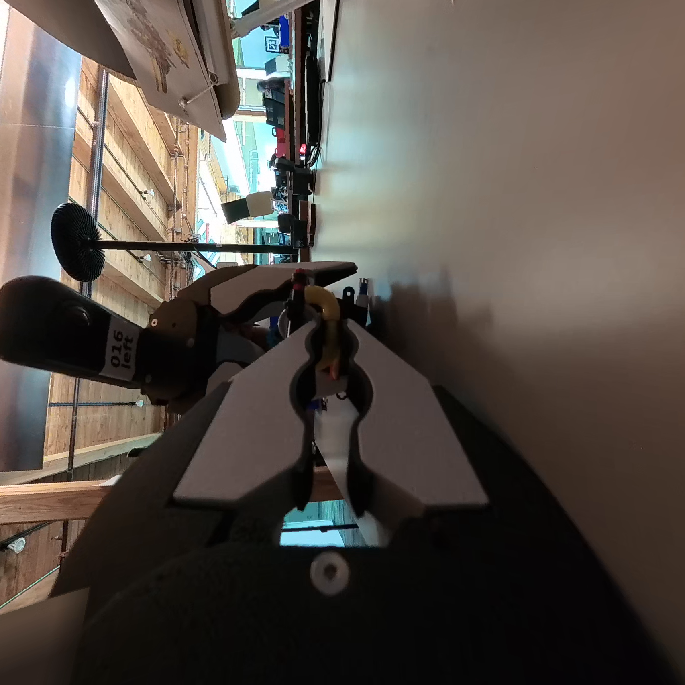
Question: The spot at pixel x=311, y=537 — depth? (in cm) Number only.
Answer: 434

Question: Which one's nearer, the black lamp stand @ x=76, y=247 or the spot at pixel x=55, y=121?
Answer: black lamp stand @ x=76, y=247

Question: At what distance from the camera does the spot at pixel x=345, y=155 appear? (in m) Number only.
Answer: 0.32

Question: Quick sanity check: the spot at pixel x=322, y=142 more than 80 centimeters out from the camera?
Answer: No

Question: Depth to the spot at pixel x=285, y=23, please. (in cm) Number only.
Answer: 372

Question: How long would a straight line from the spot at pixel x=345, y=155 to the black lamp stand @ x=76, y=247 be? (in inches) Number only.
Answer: 78

